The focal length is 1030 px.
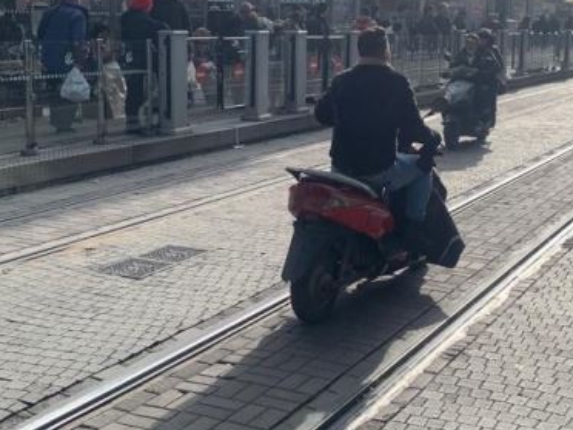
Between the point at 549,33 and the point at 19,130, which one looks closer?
the point at 19,130

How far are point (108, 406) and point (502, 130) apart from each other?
41.9 feet

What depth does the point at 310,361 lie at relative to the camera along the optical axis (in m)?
5.48

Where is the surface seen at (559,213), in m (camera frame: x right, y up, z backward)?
(2.53, 0.02, -9.48)

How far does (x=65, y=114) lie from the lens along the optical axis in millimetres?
11764

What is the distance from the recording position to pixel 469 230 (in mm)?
8644

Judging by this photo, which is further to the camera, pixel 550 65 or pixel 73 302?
pixel 550 65

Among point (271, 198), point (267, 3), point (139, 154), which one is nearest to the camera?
point (271, 198)

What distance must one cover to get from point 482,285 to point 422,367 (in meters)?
1.64

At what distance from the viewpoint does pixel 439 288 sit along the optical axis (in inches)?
271

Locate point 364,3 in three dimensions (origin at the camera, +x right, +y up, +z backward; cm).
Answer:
(217, 589, -2833)

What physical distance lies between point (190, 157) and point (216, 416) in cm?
887

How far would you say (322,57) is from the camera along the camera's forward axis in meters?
17.5

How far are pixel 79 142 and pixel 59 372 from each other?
7.04 meters

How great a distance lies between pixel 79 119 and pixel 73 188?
4.19ft

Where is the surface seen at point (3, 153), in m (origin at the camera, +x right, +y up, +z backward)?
(-2.96, 0.65, -10.87)

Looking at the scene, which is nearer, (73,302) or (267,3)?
(73,302)

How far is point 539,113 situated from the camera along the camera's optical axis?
65.4 ft

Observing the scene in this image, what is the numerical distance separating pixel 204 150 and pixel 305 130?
9.66 feet

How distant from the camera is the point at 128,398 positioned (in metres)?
4.96

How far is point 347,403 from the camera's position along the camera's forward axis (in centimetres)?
489

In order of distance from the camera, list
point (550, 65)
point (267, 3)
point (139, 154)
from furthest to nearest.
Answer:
1. point (550, 65)
2. point (267, 3)
3. point (139, 154)

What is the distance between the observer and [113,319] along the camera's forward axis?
616cm
